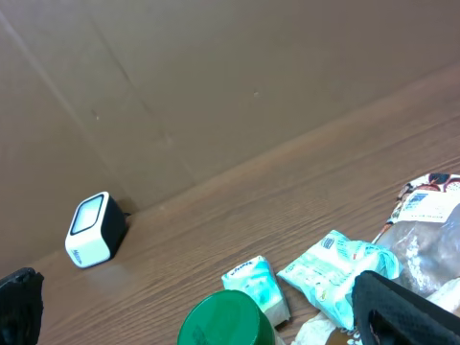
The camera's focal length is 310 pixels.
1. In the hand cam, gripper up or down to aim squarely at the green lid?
To face the green lid head-on, the arm should shift in its camera frame down.
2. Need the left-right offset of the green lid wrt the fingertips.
Seen from the wrist camera, the green lid is offset from the fingertips by 1.4 centimetres right.
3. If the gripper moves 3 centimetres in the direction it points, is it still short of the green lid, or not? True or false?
True
